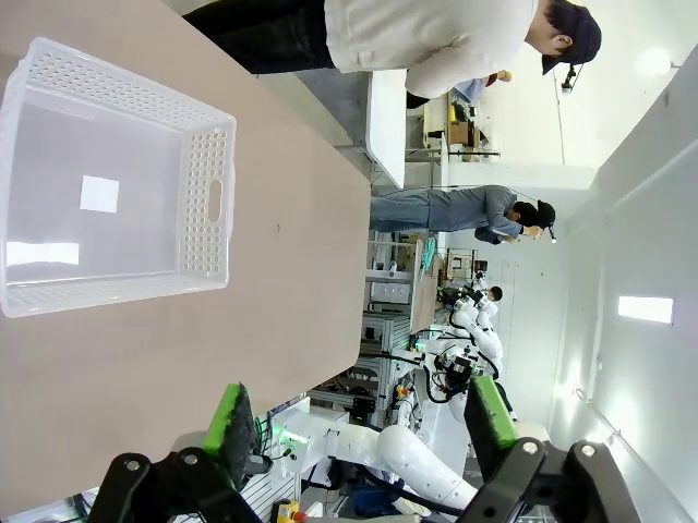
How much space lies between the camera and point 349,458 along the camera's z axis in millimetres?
1015

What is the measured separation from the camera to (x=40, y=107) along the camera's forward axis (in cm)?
26.7

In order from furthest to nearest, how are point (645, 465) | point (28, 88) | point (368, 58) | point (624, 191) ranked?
point (624, 191) → point (645, 465) → point (368, 58) → point (28, 88)

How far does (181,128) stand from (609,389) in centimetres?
401.0

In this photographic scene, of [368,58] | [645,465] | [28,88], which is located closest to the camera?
[28,88]

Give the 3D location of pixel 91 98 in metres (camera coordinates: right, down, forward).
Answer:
(-0.262, -0.171, 0.316)

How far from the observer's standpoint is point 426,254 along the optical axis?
8.550 feet

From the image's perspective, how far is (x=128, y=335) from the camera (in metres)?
0.40

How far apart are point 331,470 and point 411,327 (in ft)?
3.54

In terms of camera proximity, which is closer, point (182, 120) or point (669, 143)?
point (182, 120)

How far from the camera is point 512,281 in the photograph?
4.66 m

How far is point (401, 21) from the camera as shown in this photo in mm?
781

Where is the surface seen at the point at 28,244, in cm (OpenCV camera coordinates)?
(-29.1, -2.0, 27.6)

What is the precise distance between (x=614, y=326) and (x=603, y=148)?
1.90 meters

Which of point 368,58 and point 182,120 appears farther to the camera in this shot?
point 368,58

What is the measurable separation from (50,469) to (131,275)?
0.24m

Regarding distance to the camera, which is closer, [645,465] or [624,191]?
[645,465]

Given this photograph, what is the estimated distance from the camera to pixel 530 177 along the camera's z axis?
157.29 inches

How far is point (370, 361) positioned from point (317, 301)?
183.5cm

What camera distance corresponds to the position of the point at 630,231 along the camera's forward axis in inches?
119.71

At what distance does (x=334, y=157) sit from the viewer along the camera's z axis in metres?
0.94

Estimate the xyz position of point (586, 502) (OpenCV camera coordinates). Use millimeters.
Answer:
(57, 57, 71)

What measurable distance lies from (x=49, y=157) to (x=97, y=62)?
0.10 meters
